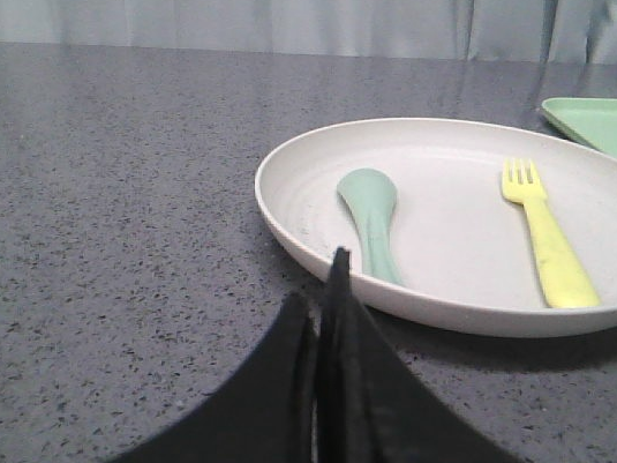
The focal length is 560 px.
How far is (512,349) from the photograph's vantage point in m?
0.232

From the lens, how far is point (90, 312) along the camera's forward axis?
0.247 meters

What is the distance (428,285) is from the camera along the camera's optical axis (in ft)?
0.885

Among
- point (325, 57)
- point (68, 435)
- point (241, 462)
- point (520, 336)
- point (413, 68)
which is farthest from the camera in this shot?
point (325, 57)

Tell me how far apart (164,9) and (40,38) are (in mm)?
162

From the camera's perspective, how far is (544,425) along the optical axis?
19.8 cm

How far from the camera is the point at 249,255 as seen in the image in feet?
0.958

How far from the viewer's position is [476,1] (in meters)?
0.705

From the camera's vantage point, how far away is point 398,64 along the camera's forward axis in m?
0.708

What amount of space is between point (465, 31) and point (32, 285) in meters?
0.638

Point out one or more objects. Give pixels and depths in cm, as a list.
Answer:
- small pale yellow plastic fork (547, 236): 29.6 cm

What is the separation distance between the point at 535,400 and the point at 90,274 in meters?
0.201

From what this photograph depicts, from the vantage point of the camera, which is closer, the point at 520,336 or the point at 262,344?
the point at 262,344

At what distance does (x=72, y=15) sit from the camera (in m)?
0.711

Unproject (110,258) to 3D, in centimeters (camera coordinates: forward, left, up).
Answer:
(28.5, 9.8, -1.3)

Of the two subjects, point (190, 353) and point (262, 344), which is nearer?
point (262, 344)

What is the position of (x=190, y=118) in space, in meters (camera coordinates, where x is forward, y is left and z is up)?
(0.486, 0.101, 0.097)

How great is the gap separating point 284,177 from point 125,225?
0.305 feet
